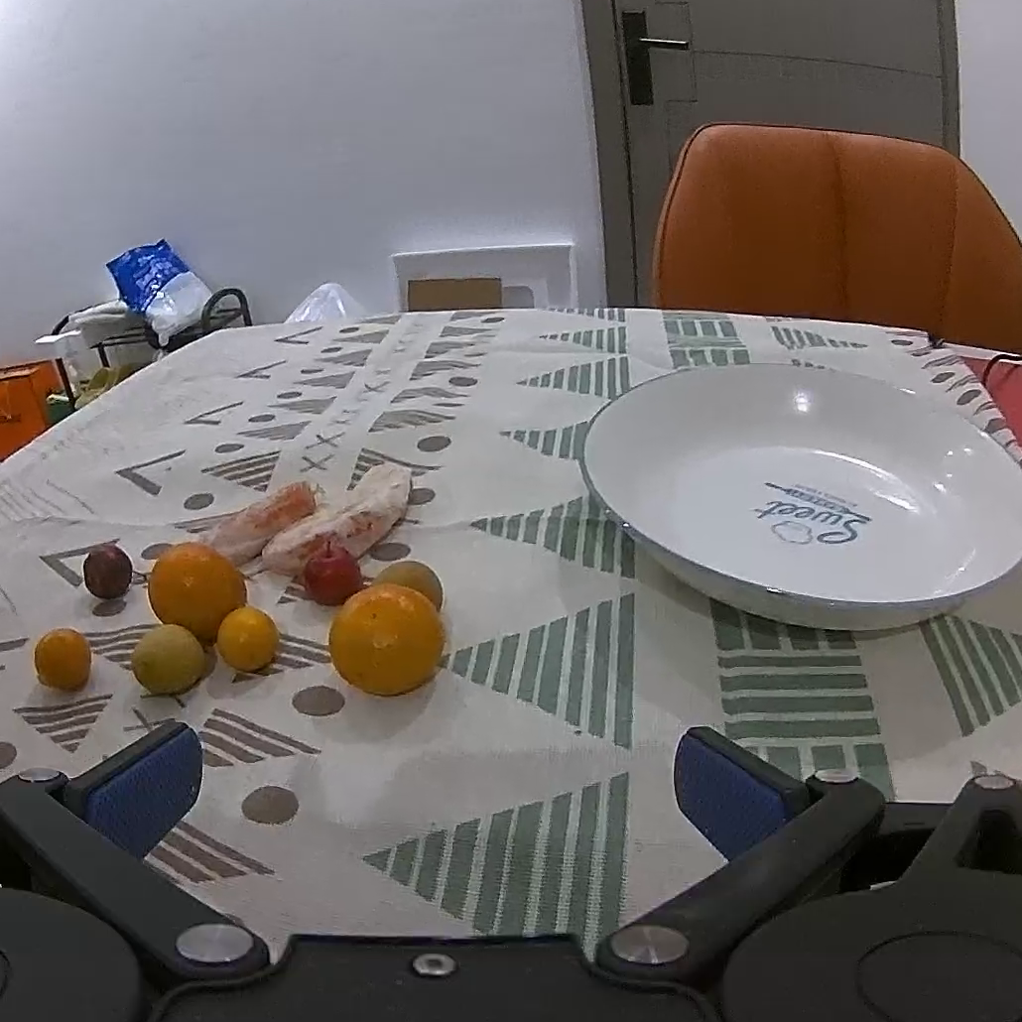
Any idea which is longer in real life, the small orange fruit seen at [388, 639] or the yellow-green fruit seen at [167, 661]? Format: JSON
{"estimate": "small orange fruit"}
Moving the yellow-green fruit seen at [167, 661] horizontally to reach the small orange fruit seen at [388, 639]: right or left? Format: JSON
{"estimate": "right"}
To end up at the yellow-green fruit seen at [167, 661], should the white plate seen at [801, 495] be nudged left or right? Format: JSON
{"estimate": "left"}
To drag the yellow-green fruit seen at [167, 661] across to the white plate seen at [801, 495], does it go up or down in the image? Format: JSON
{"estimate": "up"}
